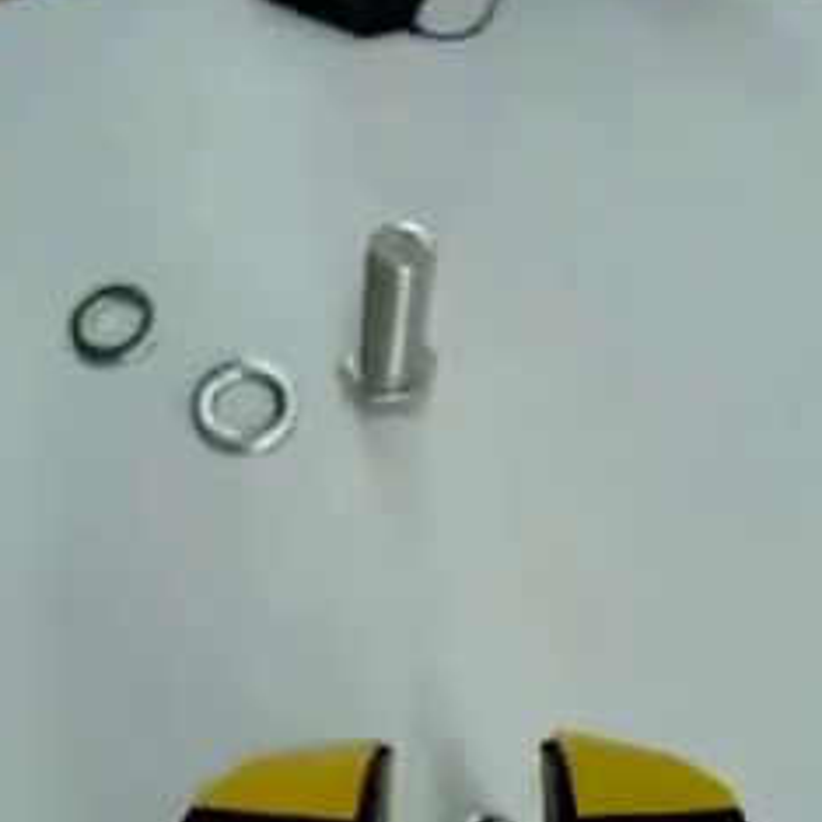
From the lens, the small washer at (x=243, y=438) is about 23.7 cm away.
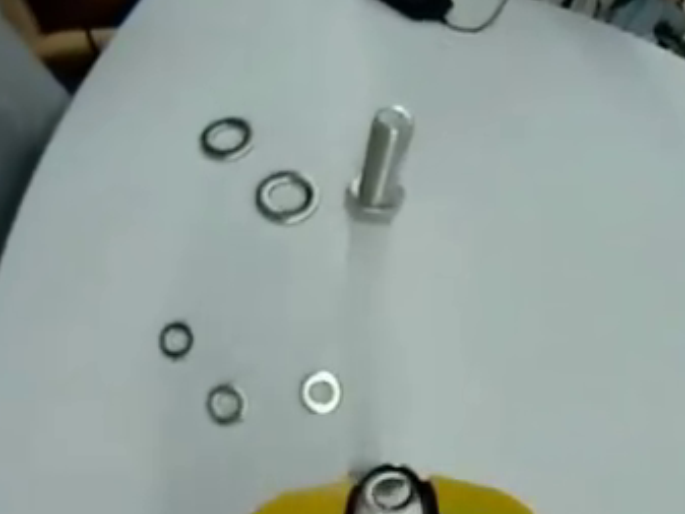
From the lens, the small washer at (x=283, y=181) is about 24.3 cm away.
